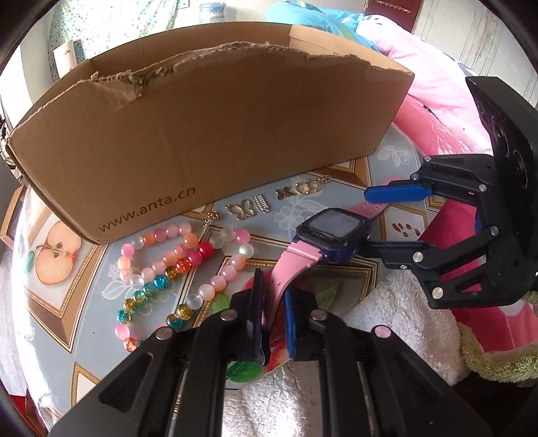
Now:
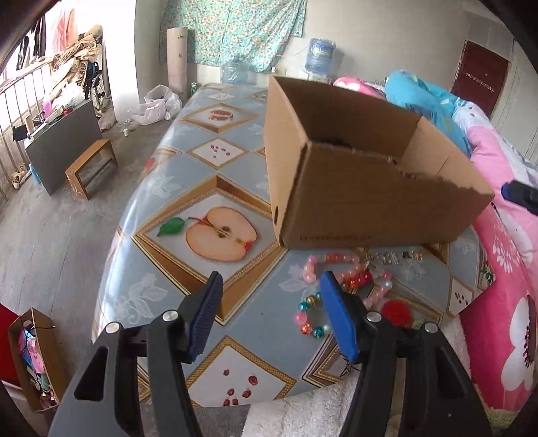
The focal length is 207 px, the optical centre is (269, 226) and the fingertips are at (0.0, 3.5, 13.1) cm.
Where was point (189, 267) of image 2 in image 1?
[41, 299]
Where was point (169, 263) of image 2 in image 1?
[31, 301]
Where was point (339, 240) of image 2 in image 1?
[153, 211]
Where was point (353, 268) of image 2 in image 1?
[180, 243]
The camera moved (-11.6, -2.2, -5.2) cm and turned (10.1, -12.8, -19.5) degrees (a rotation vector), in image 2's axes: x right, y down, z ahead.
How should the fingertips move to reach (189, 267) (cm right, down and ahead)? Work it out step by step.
Match in image 1: (41, 299)
Lens distortion: too large to triangulate
Depth by eye ≈ 17.1 cm
Right of the camera ≈ -7.0 cm
Down from the camera ≈ 3.6 cm
From the fingertips = (right, down, depth) - fingertips = (-7.0, 3.6, 17.1) - (0.0, 3.5, 13.1) = (-7.0, 0.1, 4.0) cm
If I closed now, would that point be between the fingertips? no
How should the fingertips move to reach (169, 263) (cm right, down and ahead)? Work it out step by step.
Match in image 1: (31, 301)
Lens distortion: too large to triangulate
Depth by eye ≈ 16.9 cm
Right of the camera ≈ -8.9 cm
Down from the camera ≈ 3.3 cm
From the fingertips = (right, down, depth) - fingertips = (-8.9, 3.3, 16.9) - (0.0, 3.5, 13.1) = (-8.9, -0.2, 3.8) cm
If I closed now, would that point be between the fingertips? no
